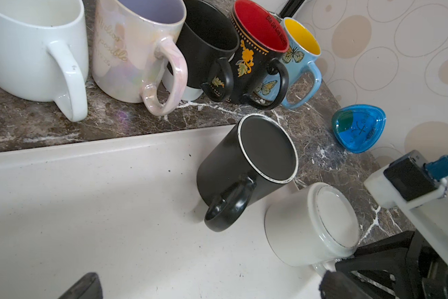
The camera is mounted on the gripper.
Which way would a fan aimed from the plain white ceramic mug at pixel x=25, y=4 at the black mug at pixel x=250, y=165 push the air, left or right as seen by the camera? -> right
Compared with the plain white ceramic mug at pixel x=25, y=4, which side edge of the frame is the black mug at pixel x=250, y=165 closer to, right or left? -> right
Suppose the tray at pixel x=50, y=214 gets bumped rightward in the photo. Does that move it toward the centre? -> yes
